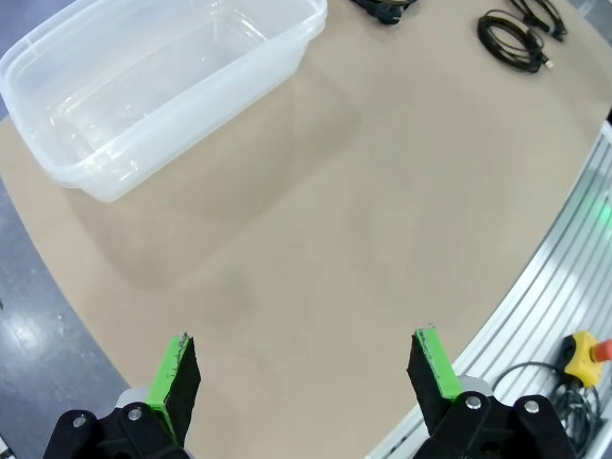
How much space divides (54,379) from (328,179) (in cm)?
123.8

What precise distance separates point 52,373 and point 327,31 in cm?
132.5

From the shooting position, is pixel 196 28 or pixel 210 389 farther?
pixel 196 28

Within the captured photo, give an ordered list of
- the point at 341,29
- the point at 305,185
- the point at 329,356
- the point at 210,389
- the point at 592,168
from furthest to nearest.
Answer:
the point at 592,168 > the point at 341,29 > the point at 305,185 > the point at 329,356 > the point at 210,389

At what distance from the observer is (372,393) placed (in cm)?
36.6

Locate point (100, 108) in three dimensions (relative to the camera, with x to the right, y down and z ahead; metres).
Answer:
(-0.243, -0.143, 0.396)

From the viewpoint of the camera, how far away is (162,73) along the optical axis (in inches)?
16.66

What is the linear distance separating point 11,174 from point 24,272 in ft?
3.45

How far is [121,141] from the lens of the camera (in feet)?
0.93

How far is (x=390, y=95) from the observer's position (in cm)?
48.1

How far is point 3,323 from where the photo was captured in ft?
3.52

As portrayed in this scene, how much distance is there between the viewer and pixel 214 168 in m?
0.41

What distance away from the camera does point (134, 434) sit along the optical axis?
82 mm

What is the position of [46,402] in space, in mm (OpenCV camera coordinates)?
(-906, 599, 1030)

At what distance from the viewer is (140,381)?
0.33 m

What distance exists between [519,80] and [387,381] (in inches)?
20.57

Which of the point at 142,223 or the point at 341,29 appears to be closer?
the point at 142,223

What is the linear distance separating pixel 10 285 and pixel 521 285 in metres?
1.56

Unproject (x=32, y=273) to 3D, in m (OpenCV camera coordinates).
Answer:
(-0.997, 0.158, 1.150)

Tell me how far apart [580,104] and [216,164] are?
65.6cm

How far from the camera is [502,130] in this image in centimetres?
50.1

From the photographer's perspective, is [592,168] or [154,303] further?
[592,168]

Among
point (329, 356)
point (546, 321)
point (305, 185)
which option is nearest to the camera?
point (329, 356)
